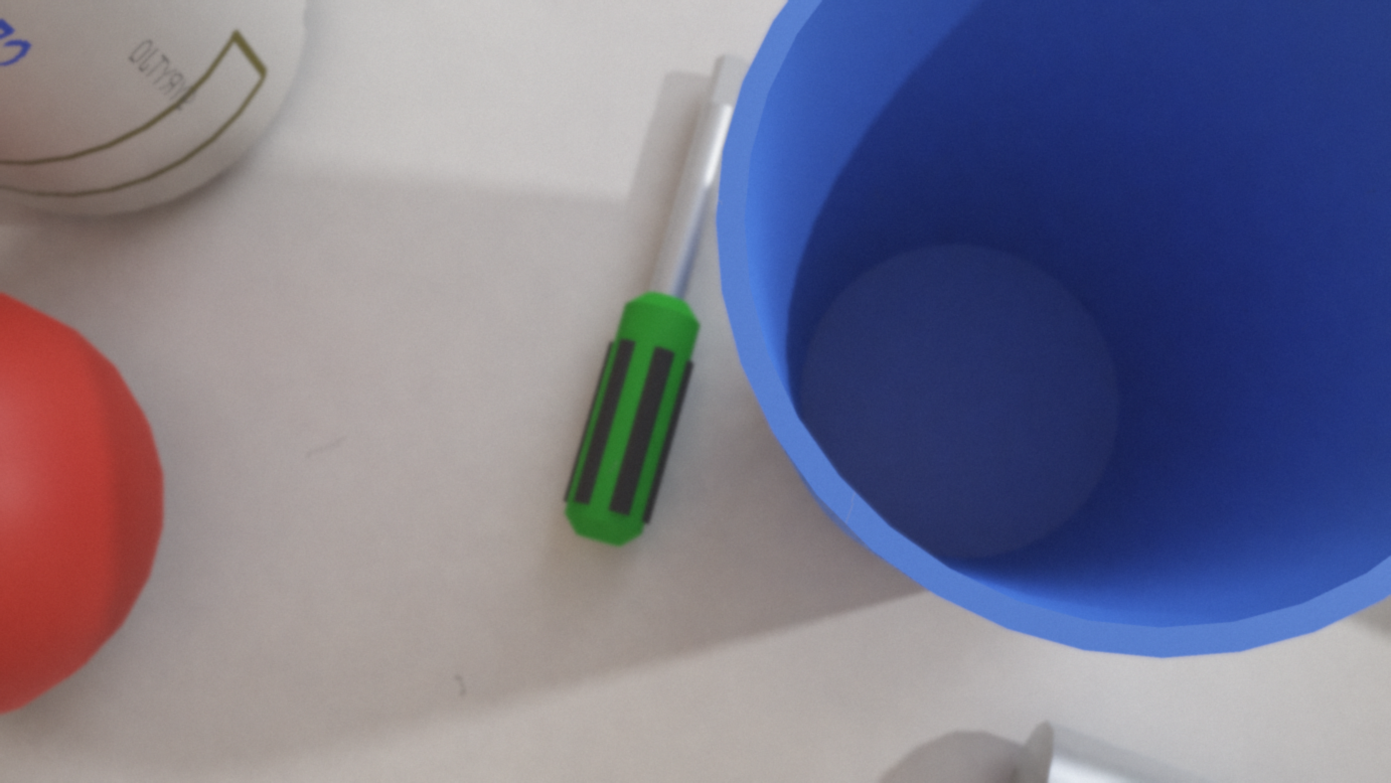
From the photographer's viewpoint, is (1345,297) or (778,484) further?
(778,484)

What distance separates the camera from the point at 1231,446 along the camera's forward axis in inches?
8.19

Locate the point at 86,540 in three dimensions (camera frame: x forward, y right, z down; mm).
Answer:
(211, -89, 22)

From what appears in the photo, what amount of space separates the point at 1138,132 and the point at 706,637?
111 mm

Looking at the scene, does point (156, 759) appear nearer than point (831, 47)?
No

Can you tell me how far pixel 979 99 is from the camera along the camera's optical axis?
209mm

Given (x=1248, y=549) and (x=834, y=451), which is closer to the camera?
(x=1248, y=549)

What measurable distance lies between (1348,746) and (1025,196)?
0.11 meters

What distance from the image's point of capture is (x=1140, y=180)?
0.720ft

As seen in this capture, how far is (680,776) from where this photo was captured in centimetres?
24.9

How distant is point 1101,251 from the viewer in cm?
24.2

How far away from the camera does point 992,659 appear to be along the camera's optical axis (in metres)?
0.25

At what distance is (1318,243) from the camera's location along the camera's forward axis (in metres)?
0.19

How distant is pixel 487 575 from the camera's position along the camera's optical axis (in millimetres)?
255

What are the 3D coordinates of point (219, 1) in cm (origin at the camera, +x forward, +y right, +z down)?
(22.7, -7.5, -6.1)

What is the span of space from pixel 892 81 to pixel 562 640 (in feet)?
0.38
